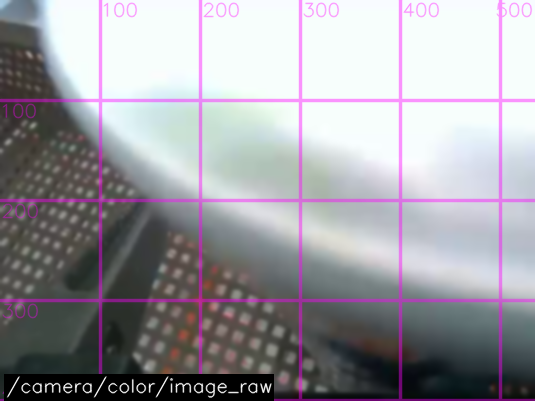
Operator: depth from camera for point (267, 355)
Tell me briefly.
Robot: The camera's distance to point (267, 355) comes out to 21.3 cm.
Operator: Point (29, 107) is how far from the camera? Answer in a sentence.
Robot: The estimated depth of point (29, 107) from the camera is 32.8 cm.
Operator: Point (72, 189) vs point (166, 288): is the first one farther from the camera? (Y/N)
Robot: Y
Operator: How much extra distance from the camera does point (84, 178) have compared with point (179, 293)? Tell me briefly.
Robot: The extra depth of point (84, 178) over point (179, 293) is 6.0 cm.
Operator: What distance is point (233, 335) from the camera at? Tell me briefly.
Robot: Point (233, 335) is at a depth of 22.2 cm.
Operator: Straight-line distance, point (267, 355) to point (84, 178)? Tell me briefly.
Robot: As the crow flies, point (267, 355) to point (84, 178) is 20.1 cm.
